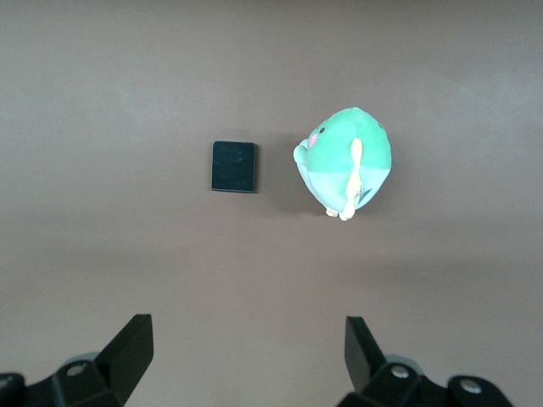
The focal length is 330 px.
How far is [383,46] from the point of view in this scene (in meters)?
0.512

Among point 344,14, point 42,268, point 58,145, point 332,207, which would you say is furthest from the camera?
point 42,268

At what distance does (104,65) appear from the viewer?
54.3 centimetres

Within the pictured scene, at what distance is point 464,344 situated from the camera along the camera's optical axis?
23.06 inches

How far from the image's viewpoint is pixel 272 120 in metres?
0.542

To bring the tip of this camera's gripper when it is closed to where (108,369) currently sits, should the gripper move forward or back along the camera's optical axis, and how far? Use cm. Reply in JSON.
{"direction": "back", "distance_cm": 5.1}

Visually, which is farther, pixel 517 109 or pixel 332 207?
pixel 517 109

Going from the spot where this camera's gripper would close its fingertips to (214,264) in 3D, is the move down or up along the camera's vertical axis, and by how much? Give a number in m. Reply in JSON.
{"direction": "down", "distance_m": 0.047}

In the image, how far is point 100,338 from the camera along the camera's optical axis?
632 mm

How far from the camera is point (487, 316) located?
57.4cm

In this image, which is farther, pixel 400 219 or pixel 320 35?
pixel 400 219

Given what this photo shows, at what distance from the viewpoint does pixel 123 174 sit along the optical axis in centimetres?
57.3

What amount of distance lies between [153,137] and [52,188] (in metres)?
0.212

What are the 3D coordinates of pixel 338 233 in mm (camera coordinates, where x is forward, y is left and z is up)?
(567, -111, -50)

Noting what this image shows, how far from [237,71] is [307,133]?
0.496 feet

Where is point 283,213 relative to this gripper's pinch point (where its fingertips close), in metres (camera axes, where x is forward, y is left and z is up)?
(0.404, -0.028, 0.045)

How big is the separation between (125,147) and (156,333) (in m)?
0.350

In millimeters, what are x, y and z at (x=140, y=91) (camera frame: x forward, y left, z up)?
(547, 223, 189)

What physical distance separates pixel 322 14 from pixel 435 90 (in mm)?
214

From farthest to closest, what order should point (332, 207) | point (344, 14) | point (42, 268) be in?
point (42, 268)
point (344, 14)
point (332, 207)

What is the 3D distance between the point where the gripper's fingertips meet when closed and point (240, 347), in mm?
500

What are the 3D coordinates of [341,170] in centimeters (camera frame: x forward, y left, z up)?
(37.4, -7.7, 4.0)

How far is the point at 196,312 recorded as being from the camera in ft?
1.998

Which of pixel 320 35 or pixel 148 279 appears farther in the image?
pixel 148 279

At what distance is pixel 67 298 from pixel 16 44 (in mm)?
455

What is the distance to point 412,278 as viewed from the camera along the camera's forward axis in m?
0.572

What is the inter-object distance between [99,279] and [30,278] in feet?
0.453
